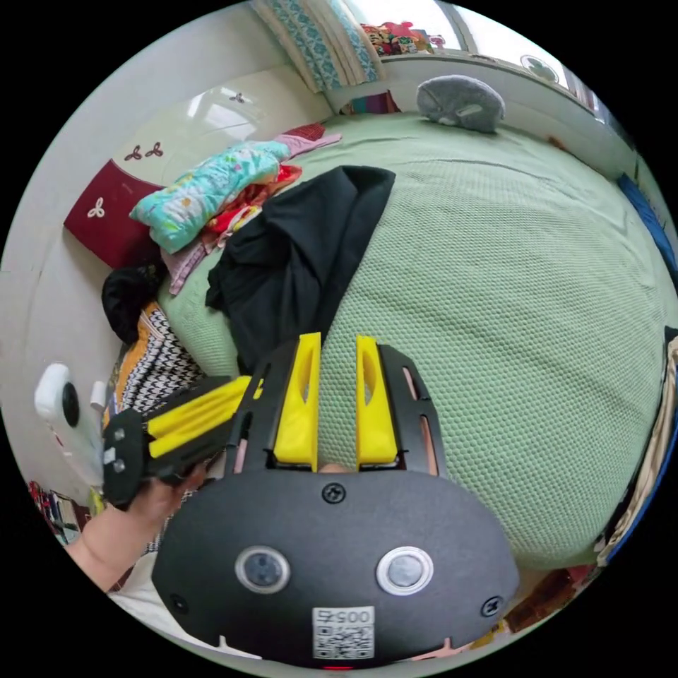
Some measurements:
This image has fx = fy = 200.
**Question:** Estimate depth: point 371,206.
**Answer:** approx. 10.7 inches

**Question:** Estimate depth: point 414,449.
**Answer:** approx. 2.4 inches

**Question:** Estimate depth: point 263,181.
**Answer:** approx. 18.0 inches

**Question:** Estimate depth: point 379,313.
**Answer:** approx. 9.6 inches

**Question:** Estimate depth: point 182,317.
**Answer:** approx. 16.0 inches

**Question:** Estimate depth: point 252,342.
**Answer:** approx. 10.8 inches

